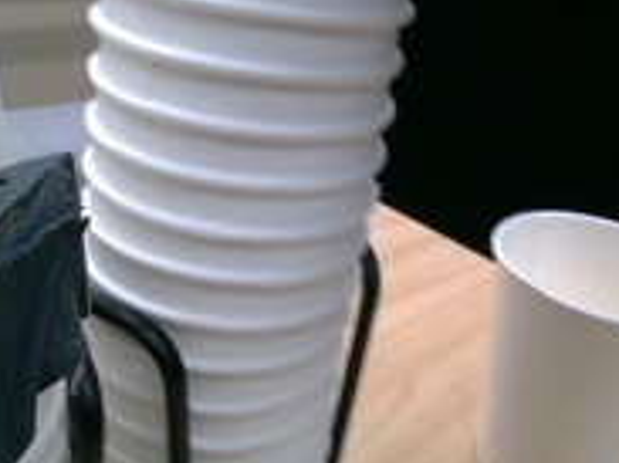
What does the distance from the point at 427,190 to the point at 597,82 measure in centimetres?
43.9

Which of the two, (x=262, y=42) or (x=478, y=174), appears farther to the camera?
(x=478, y=174)

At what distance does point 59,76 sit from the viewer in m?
1.64

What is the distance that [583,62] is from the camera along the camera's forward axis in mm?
1144

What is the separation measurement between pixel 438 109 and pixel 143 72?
1.27m

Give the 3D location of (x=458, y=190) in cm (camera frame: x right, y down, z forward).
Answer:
(29.1, -8.1, 142.5)

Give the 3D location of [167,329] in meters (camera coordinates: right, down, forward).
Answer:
(-0.038, 0.026, 0.200)

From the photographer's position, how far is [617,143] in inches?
44.97

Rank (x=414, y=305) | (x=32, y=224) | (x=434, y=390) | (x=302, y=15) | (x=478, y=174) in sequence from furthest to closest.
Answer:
(x=478, y=174), (x=414, y=305), (x=434, y=390), (x=302, y=15), (x=32, y=224)

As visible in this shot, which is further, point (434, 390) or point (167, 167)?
point (434, 390)

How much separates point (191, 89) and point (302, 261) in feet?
0.18

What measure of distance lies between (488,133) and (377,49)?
1.19 m

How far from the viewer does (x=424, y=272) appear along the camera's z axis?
492 mm

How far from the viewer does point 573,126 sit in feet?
3.91

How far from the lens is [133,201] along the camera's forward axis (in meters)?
0.19

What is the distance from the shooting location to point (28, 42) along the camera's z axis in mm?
1562

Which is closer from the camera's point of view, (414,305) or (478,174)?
(414,305)

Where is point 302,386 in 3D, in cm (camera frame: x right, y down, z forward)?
(-0.2, 4.6, 22.5)

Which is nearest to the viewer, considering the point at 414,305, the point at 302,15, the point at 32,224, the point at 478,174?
the point at 32,224

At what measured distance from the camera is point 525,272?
1.088ft

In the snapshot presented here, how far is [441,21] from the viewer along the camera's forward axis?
1329mm

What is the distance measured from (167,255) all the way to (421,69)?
1275 millimetres
